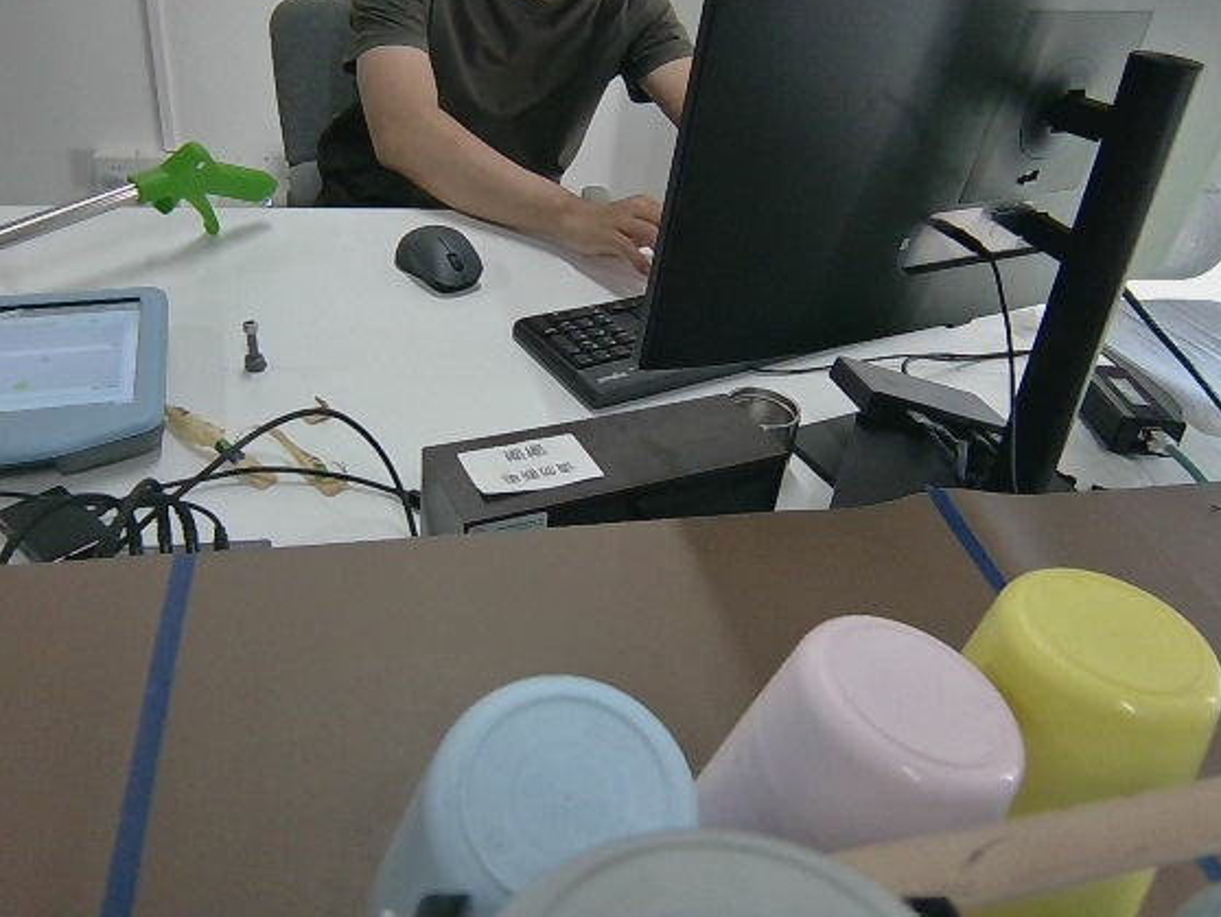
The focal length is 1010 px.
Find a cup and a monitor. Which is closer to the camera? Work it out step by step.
Cup: pixel (554, 769), depth ≈ 20.8 cm
Monitor: pixel (898, 14), depth ≈ 53.5 cm
Compare the depths: 20.8 < 53.5
Answer: cup
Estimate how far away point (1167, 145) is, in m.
0.576
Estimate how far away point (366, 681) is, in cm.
42.6
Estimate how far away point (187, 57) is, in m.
2.139
